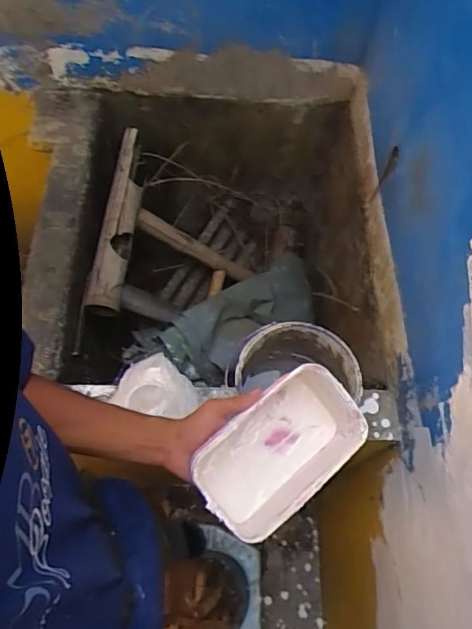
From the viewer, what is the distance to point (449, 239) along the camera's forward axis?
779 mm

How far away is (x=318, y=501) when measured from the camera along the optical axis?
1.573 metres

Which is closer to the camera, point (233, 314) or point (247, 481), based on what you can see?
point (247, 481)

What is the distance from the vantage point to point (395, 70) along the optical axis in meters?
1.098

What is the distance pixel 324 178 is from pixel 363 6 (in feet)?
2.036

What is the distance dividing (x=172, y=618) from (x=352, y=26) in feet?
5.237

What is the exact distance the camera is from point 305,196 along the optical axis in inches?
67.33

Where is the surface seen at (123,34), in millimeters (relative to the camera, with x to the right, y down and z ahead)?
(-245, -612, 1093)

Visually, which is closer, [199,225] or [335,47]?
[335,47]

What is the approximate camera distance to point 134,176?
123.7cm

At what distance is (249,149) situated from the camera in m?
1.464

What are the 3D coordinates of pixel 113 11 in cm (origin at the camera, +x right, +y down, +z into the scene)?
(-25.6, -63.4, 104.8)

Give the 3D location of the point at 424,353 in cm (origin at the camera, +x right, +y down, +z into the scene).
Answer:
(31.1, 6.5, 82.7)

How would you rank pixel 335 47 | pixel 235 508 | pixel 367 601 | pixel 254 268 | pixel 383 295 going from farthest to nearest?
1. pixel 254 268
2. pixel 367 601
3. pixel 335 47
4. pixel 383 295
5. pixel 235 508

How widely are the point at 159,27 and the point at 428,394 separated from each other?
0.933 m

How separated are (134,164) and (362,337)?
0.696 m

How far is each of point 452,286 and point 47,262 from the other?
0.762 metres

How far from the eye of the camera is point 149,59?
3.779ft

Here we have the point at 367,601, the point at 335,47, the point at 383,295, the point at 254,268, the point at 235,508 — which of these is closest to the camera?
the point at 235,508

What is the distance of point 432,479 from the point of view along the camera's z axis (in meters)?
0.795

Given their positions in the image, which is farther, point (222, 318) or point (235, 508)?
point (222, 318)

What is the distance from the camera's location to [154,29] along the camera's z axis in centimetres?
109.2

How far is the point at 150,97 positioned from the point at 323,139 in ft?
1.711
